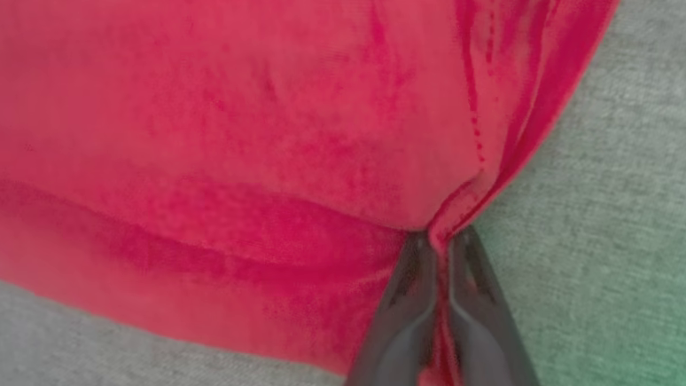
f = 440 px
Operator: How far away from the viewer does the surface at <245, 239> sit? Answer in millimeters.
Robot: 107
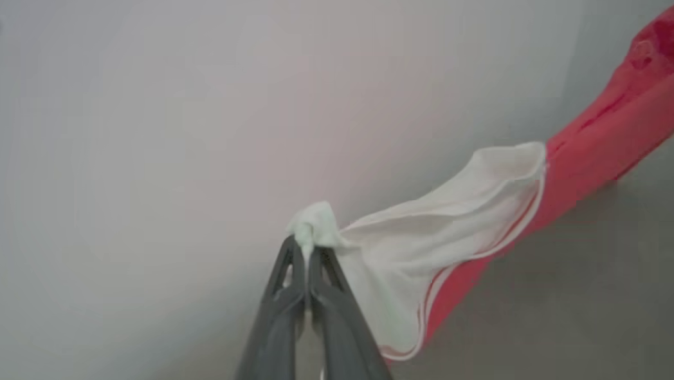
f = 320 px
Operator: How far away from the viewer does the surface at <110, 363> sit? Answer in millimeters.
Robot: 439
